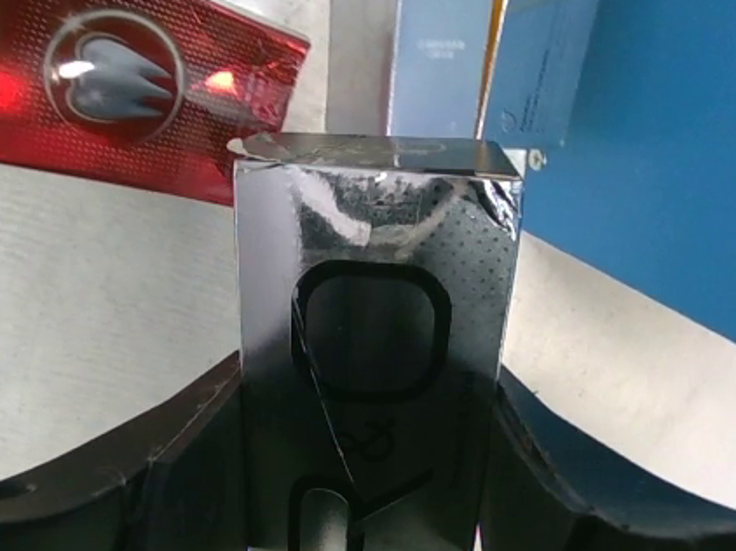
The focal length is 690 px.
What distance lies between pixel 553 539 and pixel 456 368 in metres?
0.043

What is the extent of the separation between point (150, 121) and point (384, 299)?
0.109 metres

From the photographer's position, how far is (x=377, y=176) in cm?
10.0

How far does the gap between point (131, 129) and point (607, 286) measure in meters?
0.297

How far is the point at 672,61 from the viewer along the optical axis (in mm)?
247

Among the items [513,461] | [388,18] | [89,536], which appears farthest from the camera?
[388,18]

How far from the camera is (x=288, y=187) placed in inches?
4.01

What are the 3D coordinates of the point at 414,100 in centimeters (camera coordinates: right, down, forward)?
(1.5, -5.7, 22.2)

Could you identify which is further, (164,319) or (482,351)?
(164,319)

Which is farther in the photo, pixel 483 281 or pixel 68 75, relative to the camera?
pixel 68 75

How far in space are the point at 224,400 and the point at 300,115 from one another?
16.0 cm

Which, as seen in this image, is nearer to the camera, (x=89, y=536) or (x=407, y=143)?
(x=89, y=536)

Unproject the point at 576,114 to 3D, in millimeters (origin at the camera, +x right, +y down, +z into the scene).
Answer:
(89, -69, 290)

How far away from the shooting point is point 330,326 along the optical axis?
0.359ft

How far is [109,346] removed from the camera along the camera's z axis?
9.79 inches

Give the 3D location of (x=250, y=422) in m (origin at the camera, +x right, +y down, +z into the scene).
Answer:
(-0.021, 0.026, 0.122)

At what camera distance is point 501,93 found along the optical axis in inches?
9.57

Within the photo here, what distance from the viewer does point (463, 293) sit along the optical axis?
4.18 inches

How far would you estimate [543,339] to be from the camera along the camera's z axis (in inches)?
15.11

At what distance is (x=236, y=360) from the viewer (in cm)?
13.5

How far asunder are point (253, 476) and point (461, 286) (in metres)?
0.051

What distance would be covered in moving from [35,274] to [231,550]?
148mm

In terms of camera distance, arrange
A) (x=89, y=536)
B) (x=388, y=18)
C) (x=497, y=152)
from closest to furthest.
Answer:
(x=89, y=536), (x=497, y=152), (x=388, y=18)
